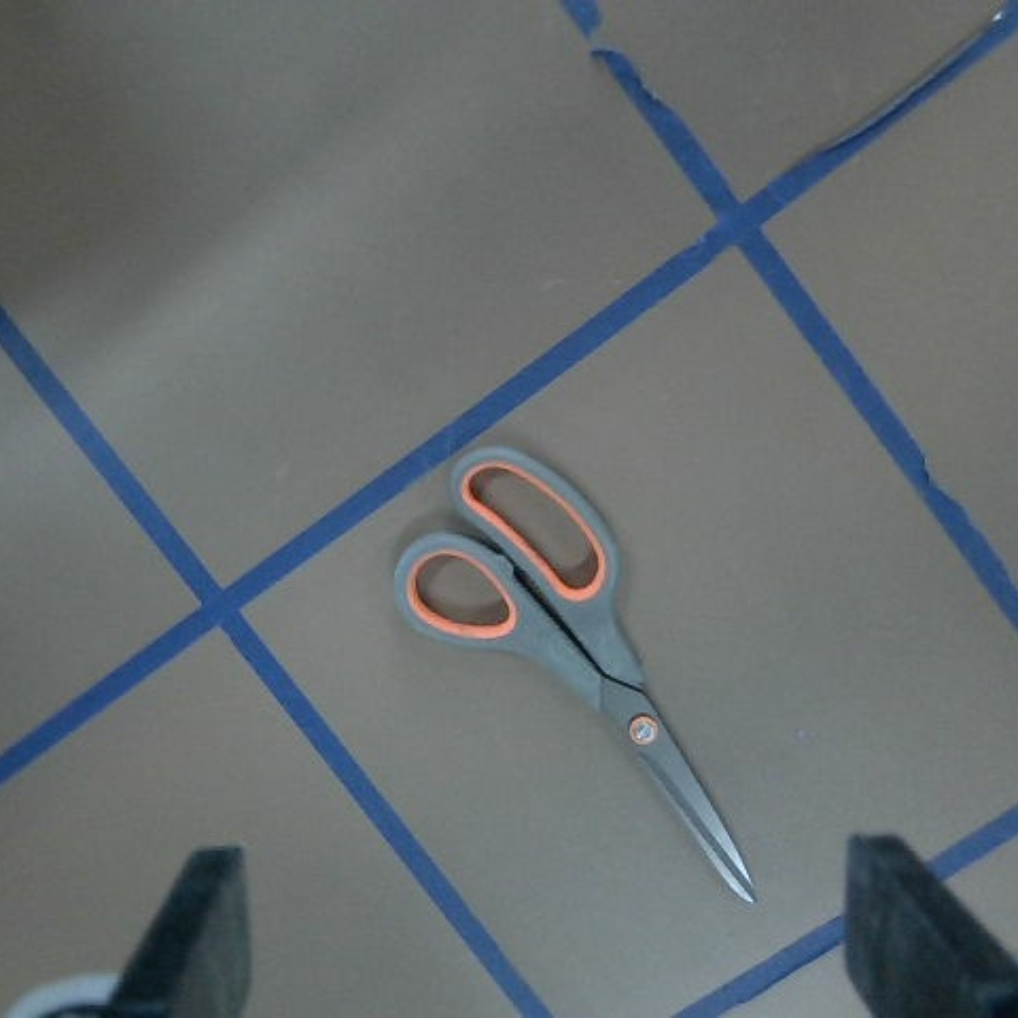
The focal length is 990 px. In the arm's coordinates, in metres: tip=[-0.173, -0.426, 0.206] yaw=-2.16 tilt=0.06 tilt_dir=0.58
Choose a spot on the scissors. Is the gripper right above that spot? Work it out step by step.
Scissors: at (548, 616)
Where the gripper would land: (537, 625)
Offset right in the picture ≈ 0.004 m
Offset up in the picture ≈ 0.003 m
Picture right, in the arm's axes = (cos(yaw), sin(yaw)) = (cos(-2.16), sin(-2.16)) = (-0.556, -0.831)
Picture up, in the arm's axes = (-sin(yaw), cos(yaw)) = (0.831, -0.556)
Move = offset right × picture right + offset up × picture up = 0.004 × (-0.556, -0.831) + 0.003 × (0.831, -0.556) = (0.000, -0.005) m
Target = tip + move = (-0.173, -0.426) + (0.000, -0.005) = (-0.173, -0.431) m
Length of the move = √(0.000² + (-0.005)²) = 0.005 m
Lined up (within 0.02 m)? 0.005 < 0.02, so yes
